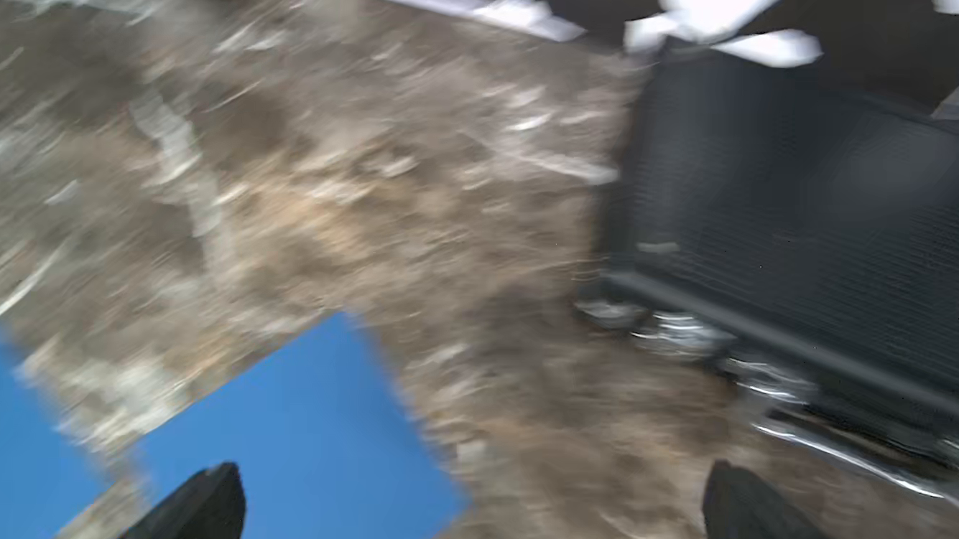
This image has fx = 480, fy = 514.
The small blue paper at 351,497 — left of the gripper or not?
yes
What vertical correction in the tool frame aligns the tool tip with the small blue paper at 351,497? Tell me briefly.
Offset is 13cm down.
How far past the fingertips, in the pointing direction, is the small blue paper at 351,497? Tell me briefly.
9cm from the fingertips.
